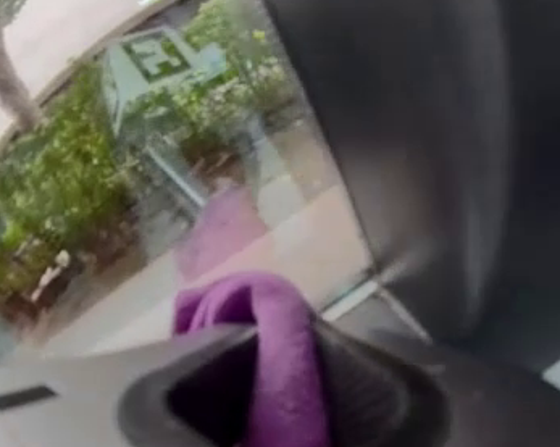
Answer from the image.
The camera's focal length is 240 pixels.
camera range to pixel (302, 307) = 10.1 cm
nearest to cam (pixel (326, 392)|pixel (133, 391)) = pixel (133, 391)
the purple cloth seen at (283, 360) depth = 8.6 cm
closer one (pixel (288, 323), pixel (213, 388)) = pixel (213, 388)
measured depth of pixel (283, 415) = 7.5 cm
